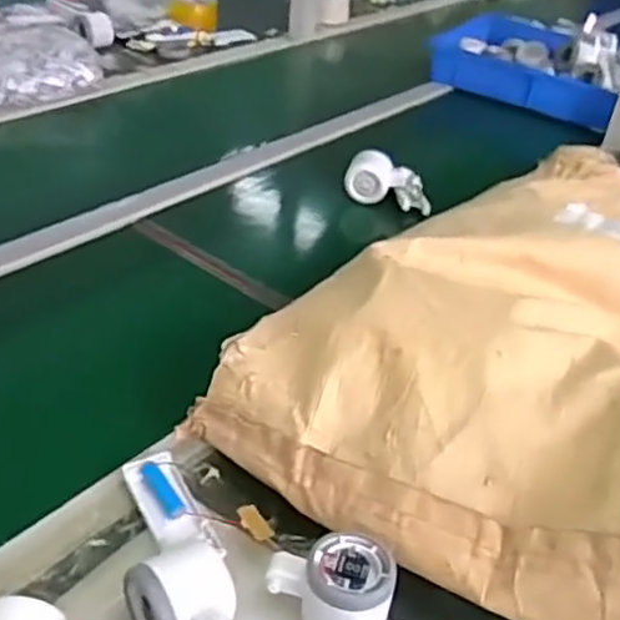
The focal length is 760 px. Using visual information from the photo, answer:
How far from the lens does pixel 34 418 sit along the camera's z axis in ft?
2.701

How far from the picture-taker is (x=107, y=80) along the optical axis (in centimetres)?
122.4

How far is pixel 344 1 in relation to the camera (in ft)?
5.437

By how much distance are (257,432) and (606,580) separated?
0.861ft

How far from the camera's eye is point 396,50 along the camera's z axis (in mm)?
1837

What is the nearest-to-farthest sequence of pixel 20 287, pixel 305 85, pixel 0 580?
pixel 0 580 → pixel 20 287 → pixel 305 85

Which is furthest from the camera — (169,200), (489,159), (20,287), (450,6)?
(450,6)

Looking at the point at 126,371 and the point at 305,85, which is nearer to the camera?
the point at 126,371

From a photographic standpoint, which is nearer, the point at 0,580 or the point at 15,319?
the point at 0,580

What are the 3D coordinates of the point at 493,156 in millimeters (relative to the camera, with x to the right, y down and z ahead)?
(335, -280, 1386)

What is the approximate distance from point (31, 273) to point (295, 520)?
424 millimetres

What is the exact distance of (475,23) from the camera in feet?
4.979

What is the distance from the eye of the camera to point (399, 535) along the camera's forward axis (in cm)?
52.3

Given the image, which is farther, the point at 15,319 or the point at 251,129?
the point at 251,129

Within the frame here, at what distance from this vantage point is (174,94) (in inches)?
57.69

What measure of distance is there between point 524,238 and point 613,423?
0.254m

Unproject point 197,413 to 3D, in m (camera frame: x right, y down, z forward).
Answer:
(-0.088, 0.081, 0.590)

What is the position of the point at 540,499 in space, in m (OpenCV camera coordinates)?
(0.160, 0.132, 0.521)

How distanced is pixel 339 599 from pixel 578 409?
0.751 ft

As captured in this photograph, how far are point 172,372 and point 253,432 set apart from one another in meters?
0.321

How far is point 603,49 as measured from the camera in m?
1.348

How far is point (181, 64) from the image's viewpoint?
136.7 centimetres

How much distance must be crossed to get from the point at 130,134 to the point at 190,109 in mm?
138
